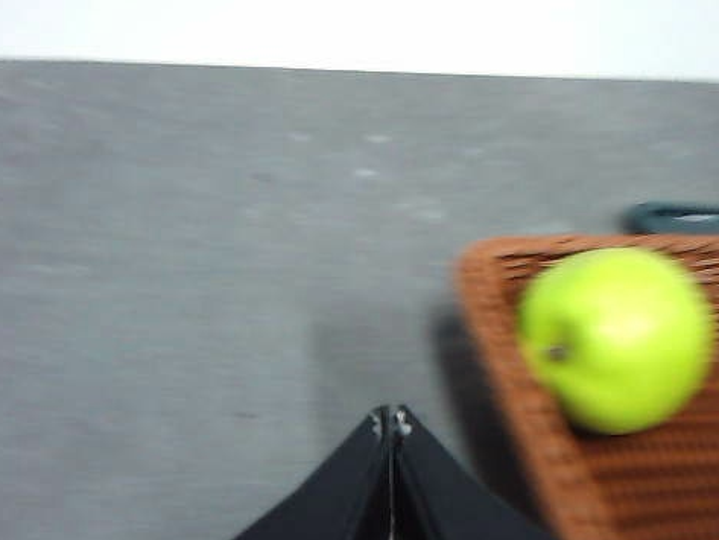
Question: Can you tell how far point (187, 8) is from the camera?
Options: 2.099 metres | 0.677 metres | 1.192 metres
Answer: 0.677 metres

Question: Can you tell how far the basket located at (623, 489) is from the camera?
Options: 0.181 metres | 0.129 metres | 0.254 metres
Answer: 0.254 metres

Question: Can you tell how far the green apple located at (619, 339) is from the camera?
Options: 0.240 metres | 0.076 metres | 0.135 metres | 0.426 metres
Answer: 0.240 metres

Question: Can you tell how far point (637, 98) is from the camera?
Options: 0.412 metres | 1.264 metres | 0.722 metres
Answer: 0.722 metres

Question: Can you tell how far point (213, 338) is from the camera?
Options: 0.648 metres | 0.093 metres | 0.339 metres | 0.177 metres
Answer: 0.339 metres

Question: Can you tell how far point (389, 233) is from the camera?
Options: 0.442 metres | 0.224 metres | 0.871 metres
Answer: 0.442 metres

